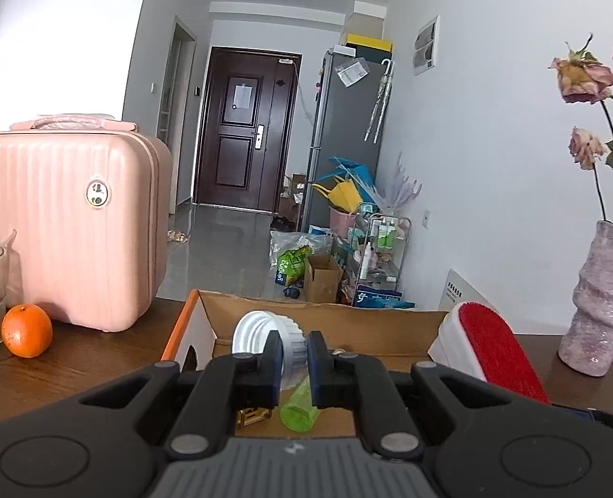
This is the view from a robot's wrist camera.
**Question:** Estimate depth: the spot at pixel [527, 12].
**Answer:** around 905 mm

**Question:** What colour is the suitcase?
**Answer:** Light pink

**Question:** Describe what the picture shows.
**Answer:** A black gripper is in front of an open cardboard box of small items on a wooden table, with a suitcase, an orange fruit and a vase of flowers around it and a room with a door behind.

**Question:** Would you say the spot at pixel [223, 174] lies more than 2000 mm from where the camera is? Answer yes or no.
**Answer:** yes

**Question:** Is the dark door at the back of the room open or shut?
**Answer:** Shut

